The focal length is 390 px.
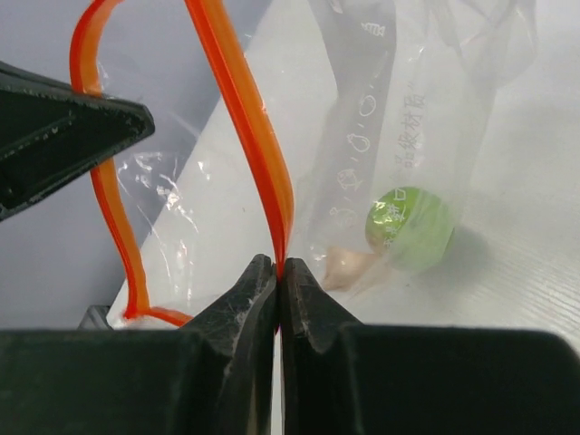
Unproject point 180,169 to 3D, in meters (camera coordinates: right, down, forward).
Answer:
(-0.178, -0.079, 0.635)

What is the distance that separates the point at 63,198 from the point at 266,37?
388mm

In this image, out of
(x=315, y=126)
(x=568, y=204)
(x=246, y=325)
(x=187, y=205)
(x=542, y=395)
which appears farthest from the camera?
(x=187, y=205)

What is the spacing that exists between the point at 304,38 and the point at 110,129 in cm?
42.2

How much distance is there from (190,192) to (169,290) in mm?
150

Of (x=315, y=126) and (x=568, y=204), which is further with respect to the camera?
(x=315, y=126)

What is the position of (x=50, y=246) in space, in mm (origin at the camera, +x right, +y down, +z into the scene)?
(-364, 43, 585)

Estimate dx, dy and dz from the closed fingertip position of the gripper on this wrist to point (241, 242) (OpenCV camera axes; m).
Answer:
(-0.058, 0.015, 0.357)

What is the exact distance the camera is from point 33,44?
473 millimetres

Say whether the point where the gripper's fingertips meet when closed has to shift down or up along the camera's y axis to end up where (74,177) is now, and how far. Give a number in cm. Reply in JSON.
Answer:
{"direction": "up", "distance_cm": 3.8}

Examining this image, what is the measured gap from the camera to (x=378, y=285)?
0.37 metres

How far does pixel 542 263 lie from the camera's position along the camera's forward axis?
306 mm

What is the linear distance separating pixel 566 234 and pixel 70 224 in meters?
0.62

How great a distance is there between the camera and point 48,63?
0.49 m

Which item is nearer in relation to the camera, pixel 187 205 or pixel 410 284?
pixel 410 284

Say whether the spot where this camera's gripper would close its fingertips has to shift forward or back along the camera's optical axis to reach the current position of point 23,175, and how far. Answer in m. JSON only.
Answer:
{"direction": "forward", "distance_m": 0.034}

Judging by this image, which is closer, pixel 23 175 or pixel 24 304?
pixel 23 175

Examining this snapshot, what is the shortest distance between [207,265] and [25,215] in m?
0.27

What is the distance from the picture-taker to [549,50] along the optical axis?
1.140 ft

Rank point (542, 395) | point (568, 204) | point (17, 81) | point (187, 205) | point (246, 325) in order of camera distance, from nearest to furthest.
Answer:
point (542, 395), point (246, 325), point (17, 81), point (568, 204), point (187, 205)

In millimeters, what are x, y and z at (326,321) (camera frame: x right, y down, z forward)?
(8, 22, 84)

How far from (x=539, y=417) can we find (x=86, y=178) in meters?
0.64

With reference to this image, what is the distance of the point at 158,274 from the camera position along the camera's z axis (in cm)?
59.3

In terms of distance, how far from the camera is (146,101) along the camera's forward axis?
587 mm

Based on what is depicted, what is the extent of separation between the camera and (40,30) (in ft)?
1.55

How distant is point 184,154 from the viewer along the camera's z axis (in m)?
0.65

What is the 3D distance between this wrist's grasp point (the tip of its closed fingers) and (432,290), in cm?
24.4
